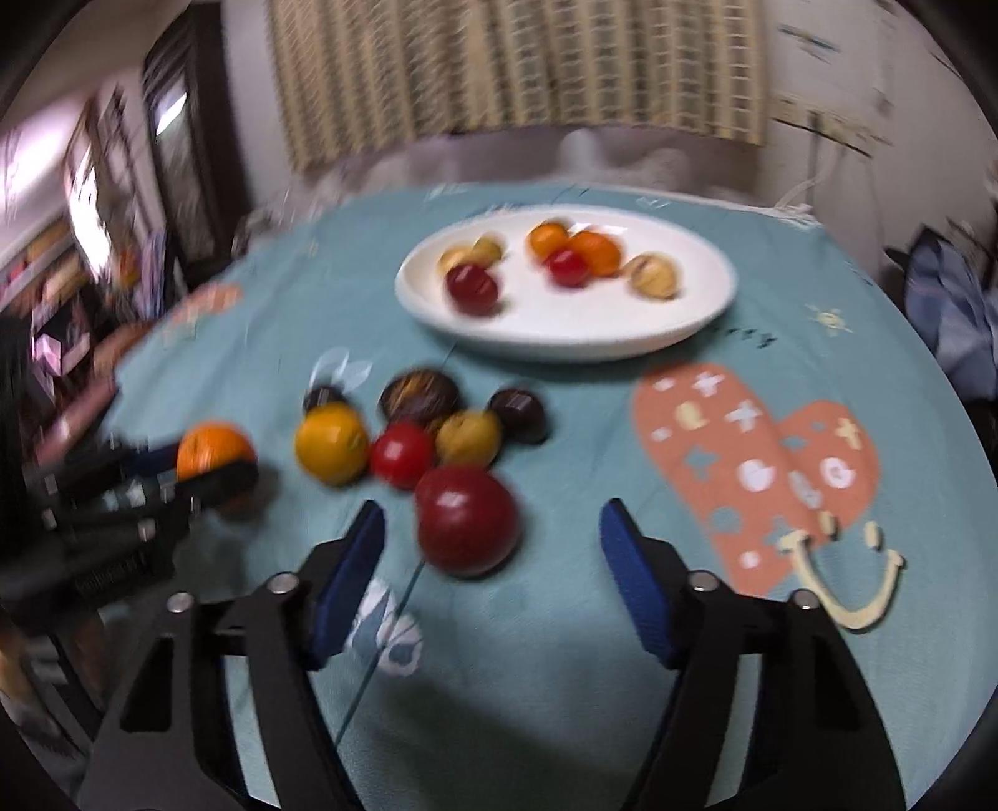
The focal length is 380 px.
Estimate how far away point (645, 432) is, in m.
0.176
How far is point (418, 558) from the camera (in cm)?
14.6
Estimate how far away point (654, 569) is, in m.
0.077
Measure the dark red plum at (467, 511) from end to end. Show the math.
Actual span: about 4.0 cm
Edges: (464, 465), (473, 577)
Span in the image = sqrt((473 - 464)^2 + (577 - 465)^2) = 112 px
